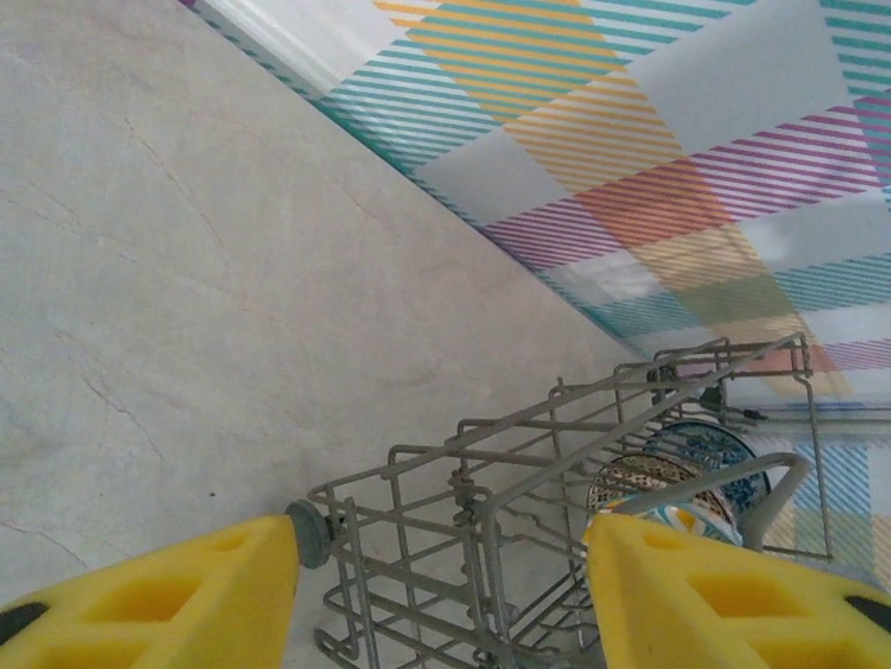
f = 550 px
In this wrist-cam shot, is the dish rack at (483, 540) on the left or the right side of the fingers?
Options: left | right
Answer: right
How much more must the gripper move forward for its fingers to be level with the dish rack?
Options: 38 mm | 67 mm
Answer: 67 mm
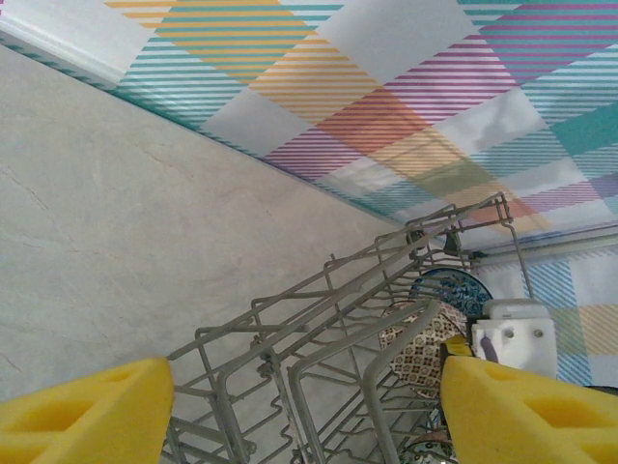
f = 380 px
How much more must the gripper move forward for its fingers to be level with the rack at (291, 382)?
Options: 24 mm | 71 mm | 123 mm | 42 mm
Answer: 42 mm
